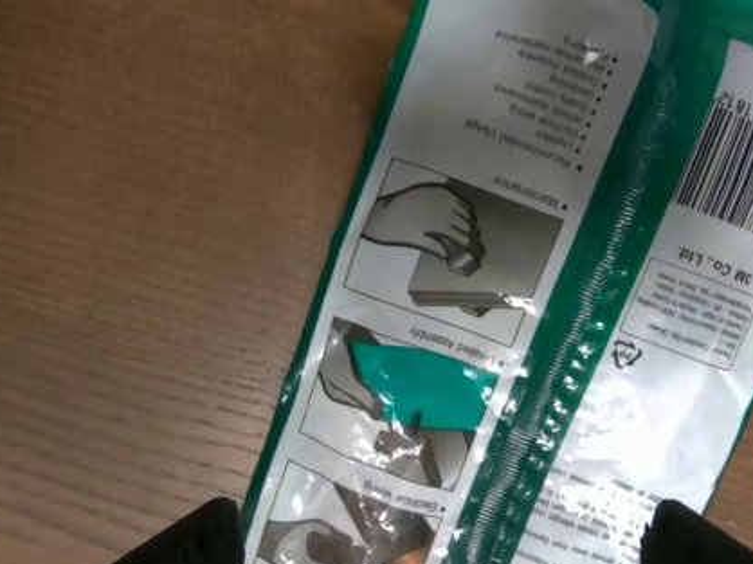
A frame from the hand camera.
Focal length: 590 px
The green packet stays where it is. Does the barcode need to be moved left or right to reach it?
Left.

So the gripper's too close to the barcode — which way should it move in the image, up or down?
Down.

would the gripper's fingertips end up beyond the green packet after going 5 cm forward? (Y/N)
N.

